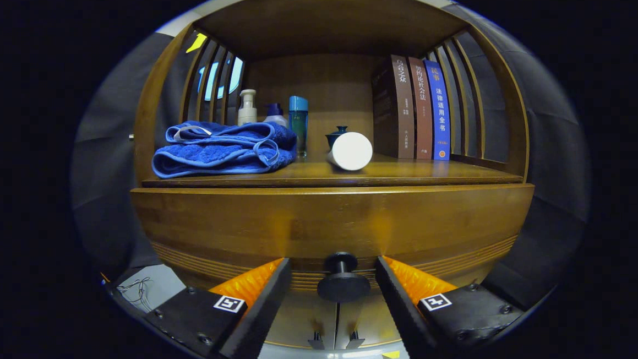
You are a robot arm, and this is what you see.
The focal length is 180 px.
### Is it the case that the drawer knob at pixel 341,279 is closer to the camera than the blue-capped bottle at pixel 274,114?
yes

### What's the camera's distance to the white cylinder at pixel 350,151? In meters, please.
0.173 metres from the camera.

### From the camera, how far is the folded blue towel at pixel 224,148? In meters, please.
0.188 metres.

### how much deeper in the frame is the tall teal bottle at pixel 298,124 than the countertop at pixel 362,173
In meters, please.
Around 0.208 metres, I think.

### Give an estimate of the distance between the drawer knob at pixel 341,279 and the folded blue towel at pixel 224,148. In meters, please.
My estimate is 0.192 metres.

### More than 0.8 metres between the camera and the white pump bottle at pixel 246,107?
no

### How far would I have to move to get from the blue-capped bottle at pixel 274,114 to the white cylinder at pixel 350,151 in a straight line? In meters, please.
They're about 0.303 metres apart.

